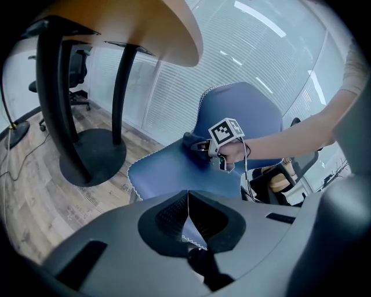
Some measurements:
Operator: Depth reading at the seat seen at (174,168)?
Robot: 273 mm
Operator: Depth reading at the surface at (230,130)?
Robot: 222 mm
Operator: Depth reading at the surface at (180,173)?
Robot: 272 mm
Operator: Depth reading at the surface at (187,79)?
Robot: 546 mm
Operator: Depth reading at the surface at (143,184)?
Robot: 193 mm
